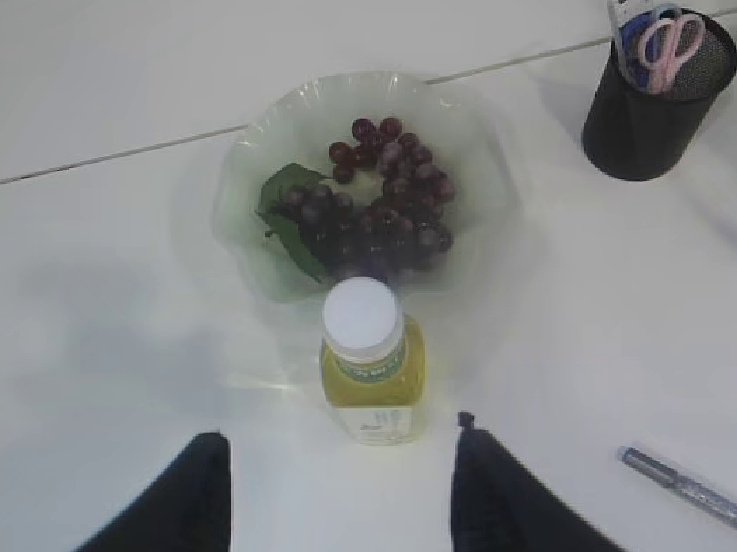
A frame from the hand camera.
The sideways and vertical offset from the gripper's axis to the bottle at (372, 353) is 1.8 cm to the right and 7.2 cm down.
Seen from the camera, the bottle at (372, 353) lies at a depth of 33.6 cm.
